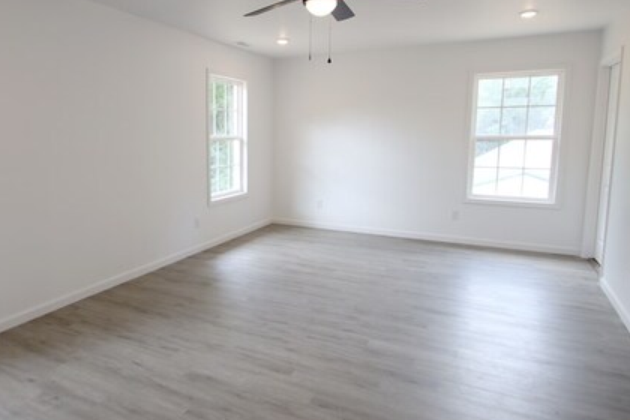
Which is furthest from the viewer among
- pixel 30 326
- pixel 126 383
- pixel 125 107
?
pixel 125 107

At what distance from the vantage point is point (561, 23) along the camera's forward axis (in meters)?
4.75

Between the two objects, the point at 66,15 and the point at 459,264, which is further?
the point at 459,264

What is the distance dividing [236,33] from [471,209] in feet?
11.7

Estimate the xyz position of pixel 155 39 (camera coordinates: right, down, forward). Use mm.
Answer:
(-1578, -1681, 4165)

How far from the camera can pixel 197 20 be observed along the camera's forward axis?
4.10m

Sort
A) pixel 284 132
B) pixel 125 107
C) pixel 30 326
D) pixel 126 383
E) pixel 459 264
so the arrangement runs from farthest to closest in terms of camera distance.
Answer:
pixel 284 132, pixel 459 264, pixel 125 107, pixel 30 326, pixel 126 383

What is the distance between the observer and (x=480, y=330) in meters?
3.47

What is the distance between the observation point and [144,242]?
4.30 meters

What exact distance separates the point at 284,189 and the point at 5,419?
5.03 meters

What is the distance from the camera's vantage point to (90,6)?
3393 millimetres

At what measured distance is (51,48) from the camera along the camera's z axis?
10.1 ft

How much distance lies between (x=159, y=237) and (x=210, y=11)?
2280mm

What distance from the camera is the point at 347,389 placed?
2.60 meters

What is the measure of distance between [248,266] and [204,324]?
1.46m

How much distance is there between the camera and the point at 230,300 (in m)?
3.76

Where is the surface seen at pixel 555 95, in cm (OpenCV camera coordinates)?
(266, -131, 546)

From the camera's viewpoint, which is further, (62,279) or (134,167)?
(134,167)

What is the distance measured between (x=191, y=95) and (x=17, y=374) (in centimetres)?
326

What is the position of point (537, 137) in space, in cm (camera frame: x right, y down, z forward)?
(251, -85, 557)

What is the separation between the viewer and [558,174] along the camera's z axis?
5.53 m

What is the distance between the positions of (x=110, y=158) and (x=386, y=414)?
296 cm
